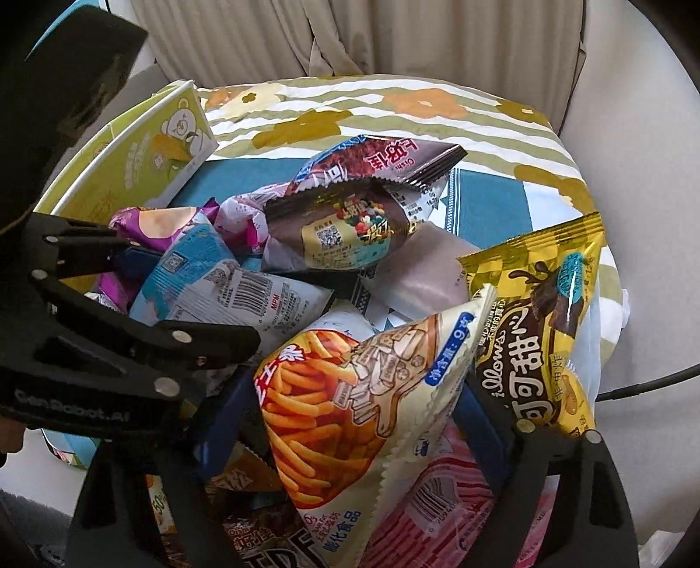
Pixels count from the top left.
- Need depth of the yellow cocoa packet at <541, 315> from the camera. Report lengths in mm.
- Approximately 88mm.
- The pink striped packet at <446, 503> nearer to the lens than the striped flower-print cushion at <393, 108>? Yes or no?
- Yes.
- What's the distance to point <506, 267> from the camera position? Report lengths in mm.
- Approximately 117mm.
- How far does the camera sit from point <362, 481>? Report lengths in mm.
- Approximately 73mm.
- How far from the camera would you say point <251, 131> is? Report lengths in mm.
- Approximately 689mm.
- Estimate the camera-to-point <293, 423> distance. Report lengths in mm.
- Approximately 79mm.
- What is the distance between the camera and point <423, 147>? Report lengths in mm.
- Approximately 119mm.
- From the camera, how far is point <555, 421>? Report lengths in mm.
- Approximately 73mm.
